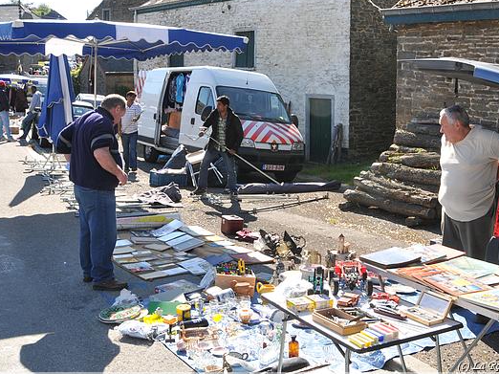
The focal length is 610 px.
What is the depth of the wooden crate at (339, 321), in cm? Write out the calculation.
Endpoints: (314, 311), (360, 331)
True size ≈ 30.2 cm
Size in pixels = √((360 − 314)² + (331 − 311)²) = 50 px
Distance = focal length × true size ÷ size in pixels = 610 × 30.2 ÷ 50 = 368.4 cm
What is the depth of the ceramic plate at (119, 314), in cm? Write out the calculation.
Endpoints: (98, 317), (145, 310)
True size ≈ 41.9 cm
Size in pixels = √((145 − 98)² + (317 − 310)²) = 48 px
Distance = focal length × true size ÷ size in pixels = 610 × 41.9 ÷ 48 = 532.5 cm
